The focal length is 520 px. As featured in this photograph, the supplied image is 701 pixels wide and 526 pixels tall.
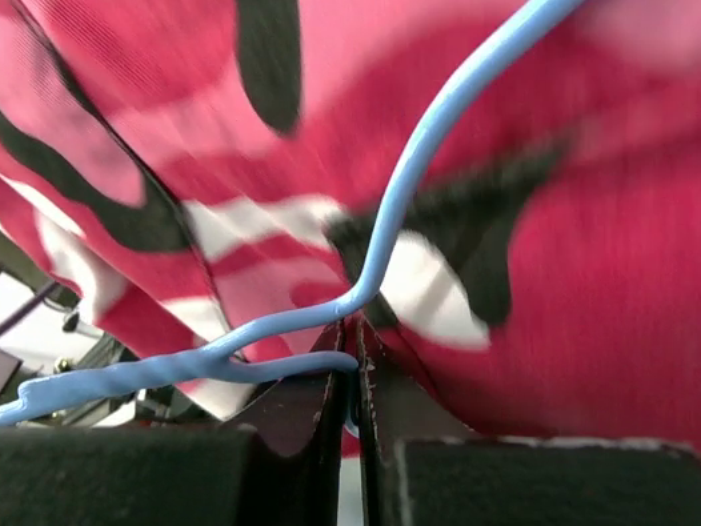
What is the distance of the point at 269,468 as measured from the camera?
3.7 cm

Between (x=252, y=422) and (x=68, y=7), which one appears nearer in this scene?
(x=252, y=422)

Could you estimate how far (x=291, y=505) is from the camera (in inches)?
1.89

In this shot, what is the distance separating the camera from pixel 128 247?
6.84 inches

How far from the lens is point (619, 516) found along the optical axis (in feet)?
0.101

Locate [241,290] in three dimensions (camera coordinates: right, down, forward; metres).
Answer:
(-0.036, 0.009, 0.173)

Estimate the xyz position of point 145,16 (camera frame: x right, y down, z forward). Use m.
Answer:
(-0.051, -0.062, 0.130)

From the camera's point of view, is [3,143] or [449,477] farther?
[3,143]

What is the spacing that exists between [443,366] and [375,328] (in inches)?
0.75

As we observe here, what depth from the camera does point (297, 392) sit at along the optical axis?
0.092 m

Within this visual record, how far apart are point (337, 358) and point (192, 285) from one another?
0.280ft

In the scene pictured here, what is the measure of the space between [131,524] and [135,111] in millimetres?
140

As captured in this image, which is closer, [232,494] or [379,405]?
[232,494]

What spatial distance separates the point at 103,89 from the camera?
149 millimetres

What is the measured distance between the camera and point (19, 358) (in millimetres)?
3076

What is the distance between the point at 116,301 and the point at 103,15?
0.094m

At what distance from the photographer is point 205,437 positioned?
0.034m

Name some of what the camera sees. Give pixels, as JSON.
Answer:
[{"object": "blue hanger", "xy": [413, 160]}]
